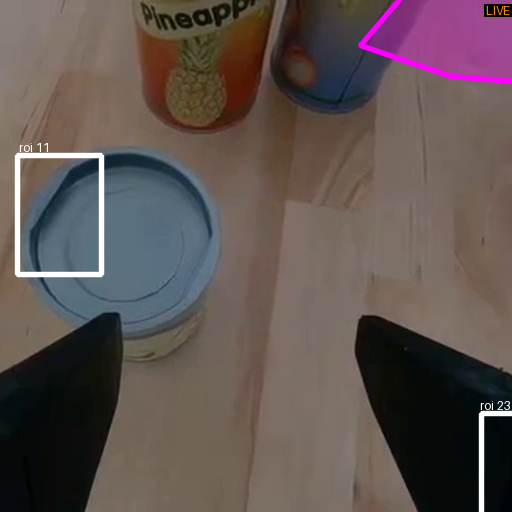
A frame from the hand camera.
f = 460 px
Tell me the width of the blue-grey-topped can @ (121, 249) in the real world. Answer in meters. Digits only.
0.065

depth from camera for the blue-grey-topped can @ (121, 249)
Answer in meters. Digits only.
0.158

